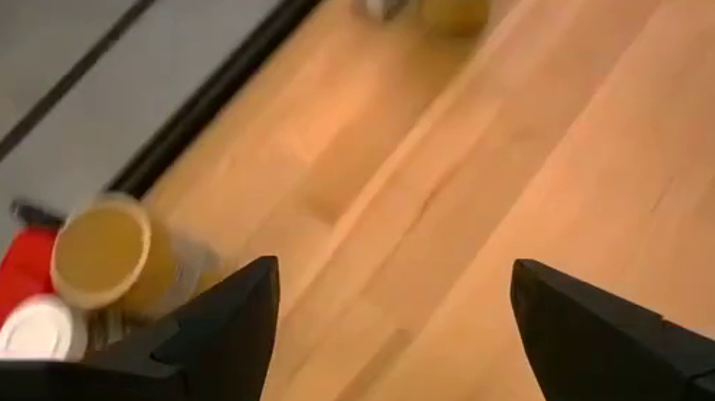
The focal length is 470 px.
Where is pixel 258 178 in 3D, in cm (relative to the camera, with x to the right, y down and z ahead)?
(-7.9, -1.7, 36.8)

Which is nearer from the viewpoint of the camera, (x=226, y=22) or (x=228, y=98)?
(x=228, y=98)

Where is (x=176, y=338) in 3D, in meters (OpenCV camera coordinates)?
(-0.026, 0.020, 0.066)

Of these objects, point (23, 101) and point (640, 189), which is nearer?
point (640, 189)

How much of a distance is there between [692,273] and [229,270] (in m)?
0.310

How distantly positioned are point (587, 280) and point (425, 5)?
0.781 ft

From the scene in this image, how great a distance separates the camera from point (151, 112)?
1492 mm

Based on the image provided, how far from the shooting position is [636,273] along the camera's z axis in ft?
0.993

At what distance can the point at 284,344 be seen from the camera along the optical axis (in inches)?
12.59

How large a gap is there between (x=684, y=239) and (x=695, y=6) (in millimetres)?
192

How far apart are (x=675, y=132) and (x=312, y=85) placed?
0.272 m

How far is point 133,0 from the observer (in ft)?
5.594

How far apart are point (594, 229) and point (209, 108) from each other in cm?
30.9

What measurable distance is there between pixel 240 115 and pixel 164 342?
13.67 inches

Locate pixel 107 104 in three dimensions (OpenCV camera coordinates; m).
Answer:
(-0.846, -0.325, 1.537)

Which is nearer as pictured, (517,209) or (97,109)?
(517,209)

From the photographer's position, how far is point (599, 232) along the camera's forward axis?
315 mm

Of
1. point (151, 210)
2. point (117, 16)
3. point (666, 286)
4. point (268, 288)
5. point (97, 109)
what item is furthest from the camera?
point (117, 16)

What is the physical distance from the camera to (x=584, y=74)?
35.8 centimetres

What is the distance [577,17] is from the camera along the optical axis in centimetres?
37.7

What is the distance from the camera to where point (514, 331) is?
0.301 meters

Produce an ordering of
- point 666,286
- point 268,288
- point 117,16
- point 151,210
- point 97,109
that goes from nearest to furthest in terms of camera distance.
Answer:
point 268,288 → point 666,286 → point 151,210 → point 97,109 → point 117,16

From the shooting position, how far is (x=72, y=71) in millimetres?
1620
